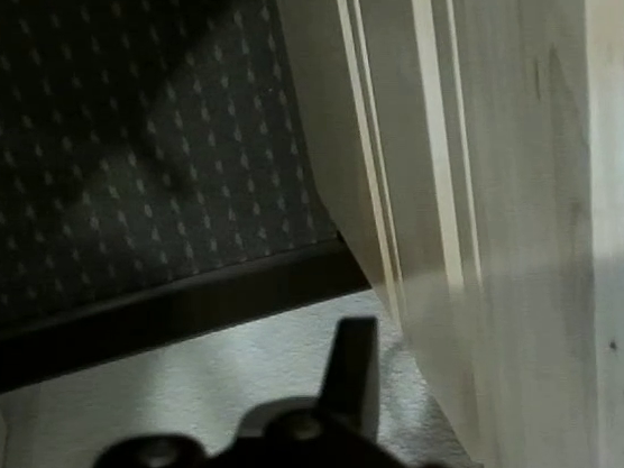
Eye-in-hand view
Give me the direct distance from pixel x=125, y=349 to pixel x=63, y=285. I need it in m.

Approx. 0.120 metres.

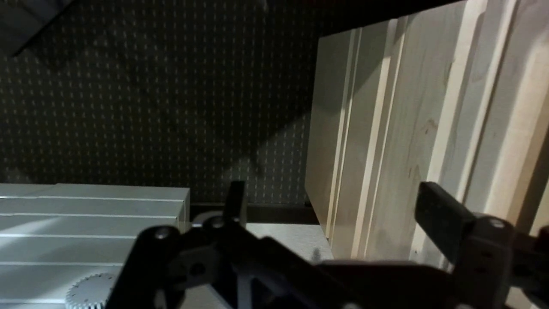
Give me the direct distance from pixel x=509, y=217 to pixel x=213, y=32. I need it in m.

Approx. 0.771 metres.

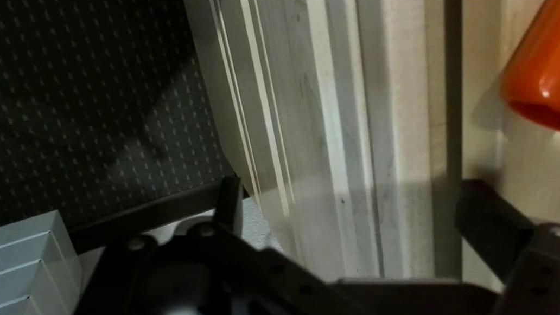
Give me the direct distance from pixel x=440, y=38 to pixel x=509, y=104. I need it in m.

Approx. 0.046 metres.

